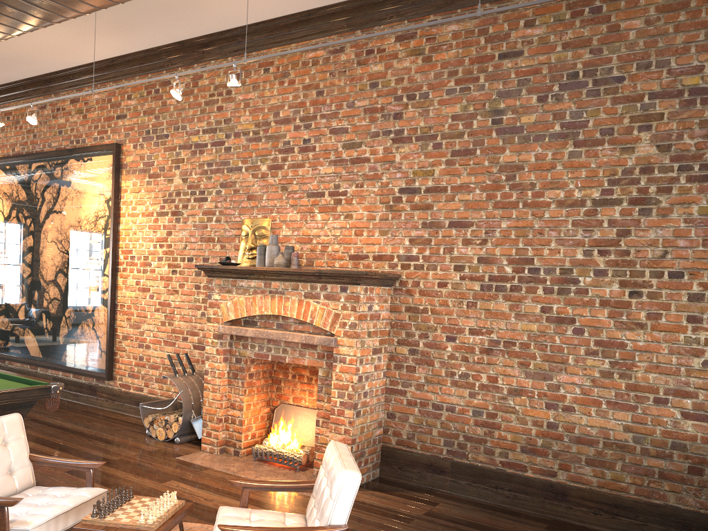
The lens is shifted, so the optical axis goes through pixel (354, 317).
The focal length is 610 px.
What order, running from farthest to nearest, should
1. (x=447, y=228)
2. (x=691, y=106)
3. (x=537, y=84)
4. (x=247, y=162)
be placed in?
(x=247, y=162) > (x=447, y=228) > (x=537, y=84) > (x=691, y=106)

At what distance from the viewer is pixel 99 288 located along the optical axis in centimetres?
792

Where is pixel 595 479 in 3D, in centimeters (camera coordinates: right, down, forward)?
(187, 125, 474)

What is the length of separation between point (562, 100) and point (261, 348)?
3.43 meters

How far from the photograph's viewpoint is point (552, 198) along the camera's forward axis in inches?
192

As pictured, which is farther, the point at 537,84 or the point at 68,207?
the point at 68,207

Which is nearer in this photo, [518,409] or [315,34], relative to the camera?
[518,409]

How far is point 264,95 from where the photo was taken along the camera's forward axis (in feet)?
21.2

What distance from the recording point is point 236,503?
4850 mm

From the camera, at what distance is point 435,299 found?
5.44m

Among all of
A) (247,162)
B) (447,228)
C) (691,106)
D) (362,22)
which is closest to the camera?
(691,106)

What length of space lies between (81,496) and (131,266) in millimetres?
4560

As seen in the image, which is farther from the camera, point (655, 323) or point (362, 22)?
point (362, 22)

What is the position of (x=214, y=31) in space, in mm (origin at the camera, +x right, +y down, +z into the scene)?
(-1485, -3054, 6538)

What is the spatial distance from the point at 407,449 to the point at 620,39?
12.3 feet

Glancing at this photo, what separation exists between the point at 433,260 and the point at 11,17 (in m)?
3.85

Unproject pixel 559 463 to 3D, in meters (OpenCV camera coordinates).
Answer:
(1.63, 1.16, 4.88)

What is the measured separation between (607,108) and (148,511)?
13.9 ft

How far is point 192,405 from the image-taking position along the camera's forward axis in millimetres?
7084

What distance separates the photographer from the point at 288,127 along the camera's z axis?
6295 millimetres

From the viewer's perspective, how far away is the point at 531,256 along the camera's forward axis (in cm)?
498

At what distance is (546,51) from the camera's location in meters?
4.89

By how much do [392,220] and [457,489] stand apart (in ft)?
8.12
